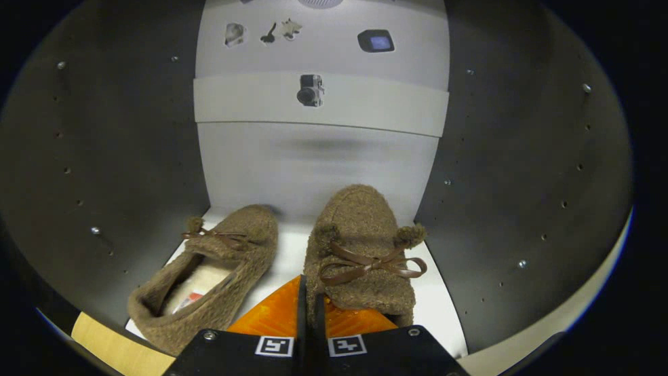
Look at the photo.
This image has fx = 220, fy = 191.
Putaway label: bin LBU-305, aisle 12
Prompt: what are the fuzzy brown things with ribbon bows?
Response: A pair of slip-on shoes

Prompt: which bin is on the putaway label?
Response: The label says bin LBU-305.

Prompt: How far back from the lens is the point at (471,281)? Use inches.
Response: 6.8 in

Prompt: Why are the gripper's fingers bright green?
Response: They aren't, they're orange.

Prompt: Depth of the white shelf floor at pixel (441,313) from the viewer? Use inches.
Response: 7.2 in

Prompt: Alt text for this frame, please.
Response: A gripper with orange fingers reaches into a dark-sided compartment holding a pair of brown fuzzy shoes with bows.

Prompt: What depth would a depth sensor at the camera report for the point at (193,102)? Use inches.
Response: 9.3 in

